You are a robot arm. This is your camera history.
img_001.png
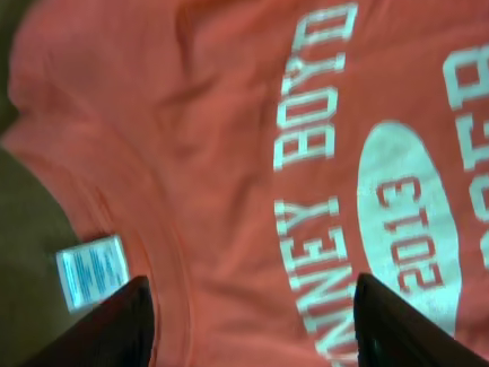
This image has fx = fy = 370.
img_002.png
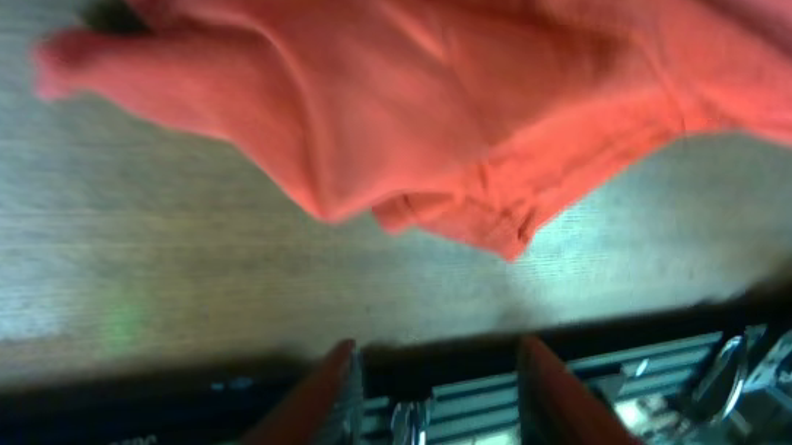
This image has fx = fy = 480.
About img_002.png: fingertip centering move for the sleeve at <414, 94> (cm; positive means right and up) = [-1, +4]
